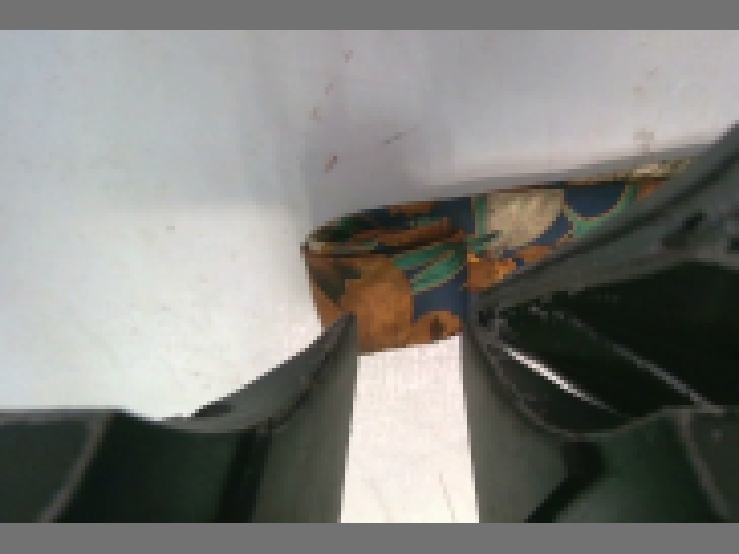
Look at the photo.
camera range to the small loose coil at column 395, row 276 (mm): 167
